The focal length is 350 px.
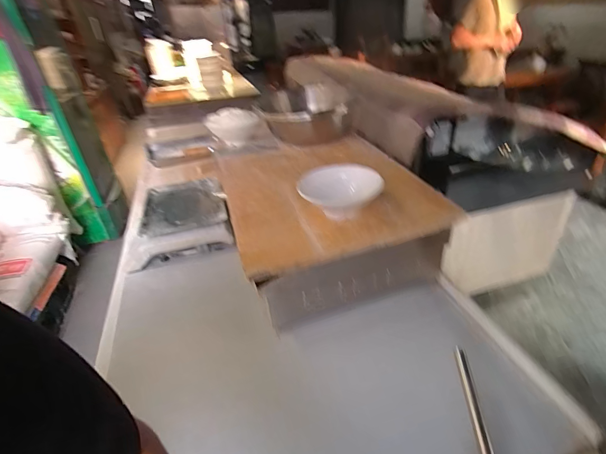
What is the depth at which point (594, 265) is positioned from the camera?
216.5 cm

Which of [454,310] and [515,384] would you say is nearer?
[515,384]

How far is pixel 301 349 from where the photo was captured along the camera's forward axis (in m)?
0.834

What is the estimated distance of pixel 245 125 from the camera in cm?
131.9

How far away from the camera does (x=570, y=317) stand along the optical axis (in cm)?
185.4

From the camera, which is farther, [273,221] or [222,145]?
[222,145]

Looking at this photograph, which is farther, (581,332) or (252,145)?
(581,332)

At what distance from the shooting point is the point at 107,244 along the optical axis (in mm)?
2481

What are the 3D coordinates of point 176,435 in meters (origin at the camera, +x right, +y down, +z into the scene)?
(-0.236, 0.394, 0.687)

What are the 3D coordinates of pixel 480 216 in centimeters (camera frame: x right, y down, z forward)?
(89.3, -5.7, 170.0)

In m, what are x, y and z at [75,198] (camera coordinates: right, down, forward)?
(-1.391, -0.177, 2.289)

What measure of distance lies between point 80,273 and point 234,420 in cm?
203.2

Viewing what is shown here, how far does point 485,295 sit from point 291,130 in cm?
159.9

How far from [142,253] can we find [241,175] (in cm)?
36.8

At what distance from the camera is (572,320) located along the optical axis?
1835mm

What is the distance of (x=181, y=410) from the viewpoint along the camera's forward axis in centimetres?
73.0

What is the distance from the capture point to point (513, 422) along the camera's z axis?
0.635m

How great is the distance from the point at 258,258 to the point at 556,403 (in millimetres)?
645

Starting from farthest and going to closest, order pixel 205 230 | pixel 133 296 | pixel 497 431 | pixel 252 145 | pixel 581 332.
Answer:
1. pixel 581 332
2. pixel 252 145
3. pixel 205 230
4. pixel 133 296
5. pixel 497 431

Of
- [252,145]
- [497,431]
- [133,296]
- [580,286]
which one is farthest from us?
[580,286]

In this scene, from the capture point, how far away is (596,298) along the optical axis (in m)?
1.971

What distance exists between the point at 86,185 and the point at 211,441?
2.131 m

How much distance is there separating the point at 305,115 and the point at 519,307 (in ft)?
5.117
